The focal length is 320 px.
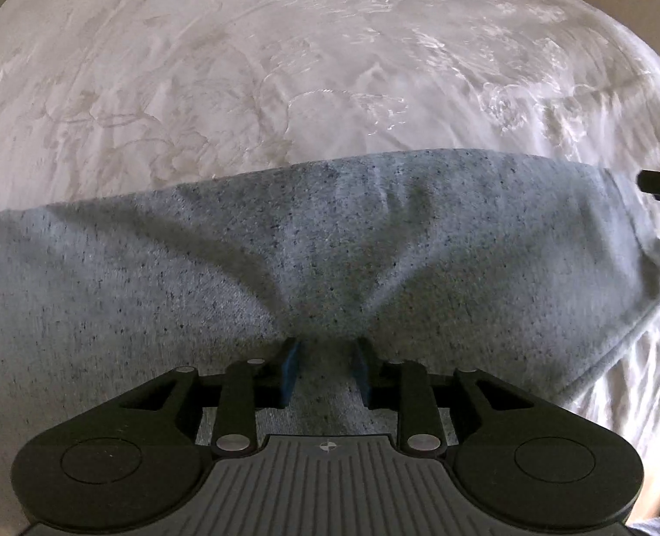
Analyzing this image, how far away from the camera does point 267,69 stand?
0.701ft

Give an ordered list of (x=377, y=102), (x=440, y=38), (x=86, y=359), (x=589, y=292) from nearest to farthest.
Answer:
(x=86, y=359) < (x=589, y=292) < (x=377, y=102) < (x=440, y=38)

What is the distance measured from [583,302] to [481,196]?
9.9 cm

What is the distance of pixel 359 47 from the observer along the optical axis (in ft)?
0.773

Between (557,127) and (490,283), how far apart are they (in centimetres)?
22.3

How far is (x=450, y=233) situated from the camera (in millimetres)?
159

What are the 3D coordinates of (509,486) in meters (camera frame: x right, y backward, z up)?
(0.033, -0.042, -0.040)

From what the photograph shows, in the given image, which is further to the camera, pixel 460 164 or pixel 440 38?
pixel 440 38

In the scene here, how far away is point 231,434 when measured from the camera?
0.201 ft

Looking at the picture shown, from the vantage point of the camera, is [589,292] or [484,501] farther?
[589,292]

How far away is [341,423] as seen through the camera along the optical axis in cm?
13.2

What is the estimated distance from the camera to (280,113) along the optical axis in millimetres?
198

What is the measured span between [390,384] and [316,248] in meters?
0.080

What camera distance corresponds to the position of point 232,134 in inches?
7.43

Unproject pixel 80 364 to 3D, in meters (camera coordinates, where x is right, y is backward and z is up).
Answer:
(-0.133, -0.125, -0.050)

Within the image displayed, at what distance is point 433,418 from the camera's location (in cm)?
6.7

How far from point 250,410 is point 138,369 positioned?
0.095 metres

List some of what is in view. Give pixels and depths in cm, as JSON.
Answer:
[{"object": "bed", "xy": [157, 93], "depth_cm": 19.9}]
